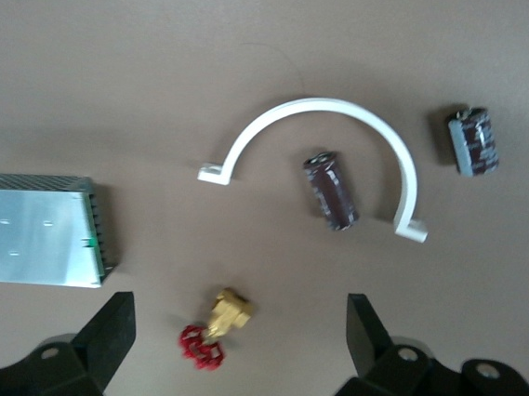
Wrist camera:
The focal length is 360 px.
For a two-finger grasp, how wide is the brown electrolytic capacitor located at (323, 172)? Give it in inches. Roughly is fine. I'd put it at 1 in.
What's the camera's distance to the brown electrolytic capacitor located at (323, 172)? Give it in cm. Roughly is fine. Roughly 30 cm from the viewpoint.
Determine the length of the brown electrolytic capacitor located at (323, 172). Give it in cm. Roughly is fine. About 7 cm, I think.
